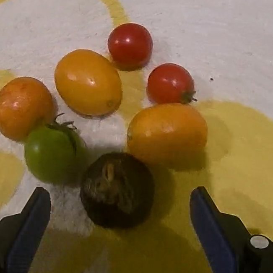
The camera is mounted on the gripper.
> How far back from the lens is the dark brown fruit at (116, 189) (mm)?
roughly 122mm
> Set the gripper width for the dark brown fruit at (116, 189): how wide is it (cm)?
roughly 3.8cm
